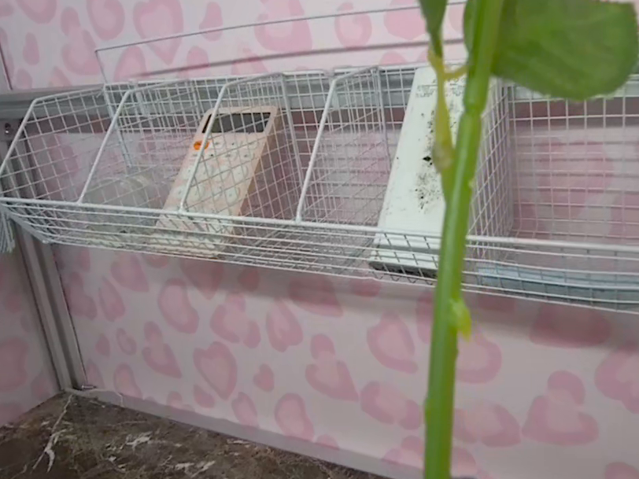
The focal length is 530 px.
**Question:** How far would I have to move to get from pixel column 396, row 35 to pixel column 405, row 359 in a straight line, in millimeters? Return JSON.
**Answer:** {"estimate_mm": 306}

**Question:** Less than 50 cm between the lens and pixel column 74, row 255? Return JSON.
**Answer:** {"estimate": false}

